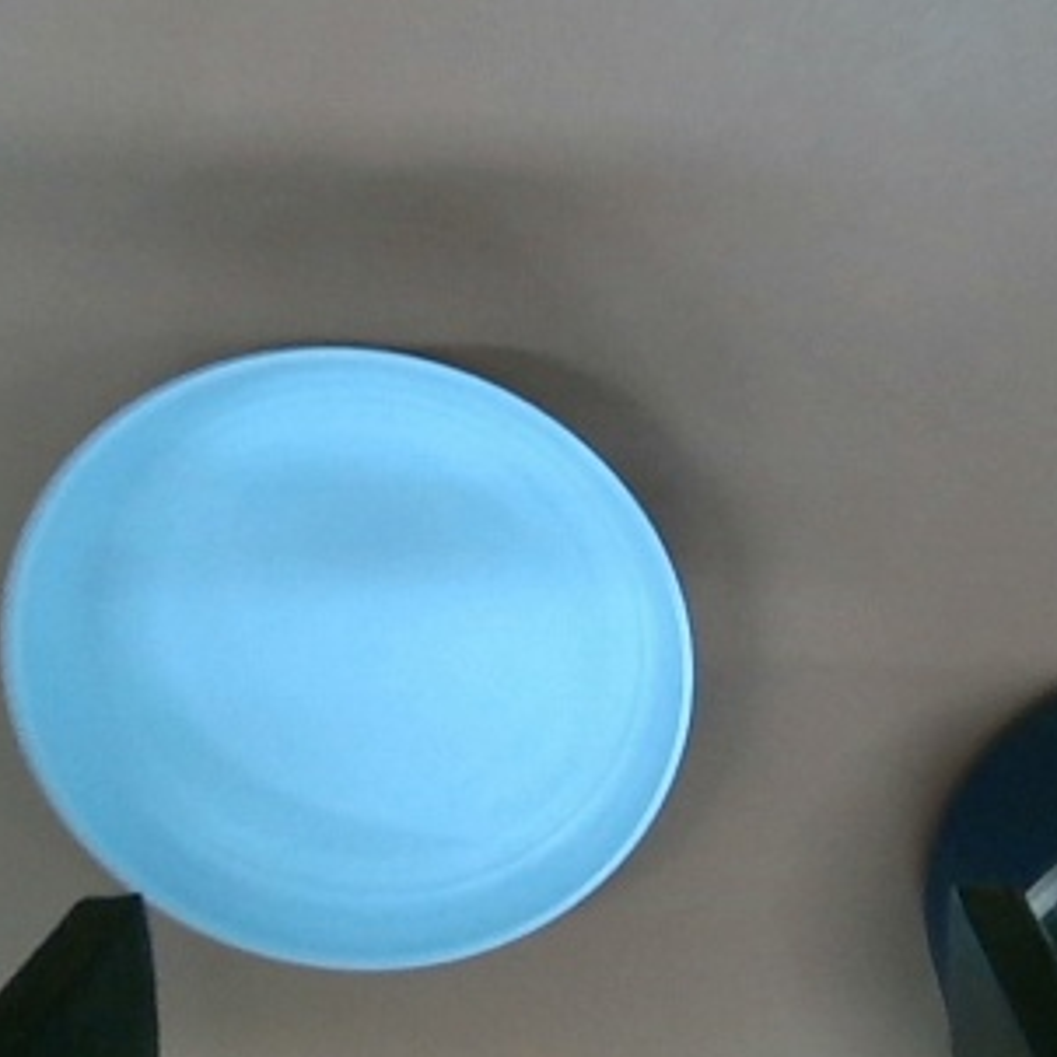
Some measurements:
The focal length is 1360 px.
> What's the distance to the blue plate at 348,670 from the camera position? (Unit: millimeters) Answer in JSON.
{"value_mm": 418}
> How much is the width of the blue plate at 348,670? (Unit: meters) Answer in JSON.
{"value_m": 0.201}
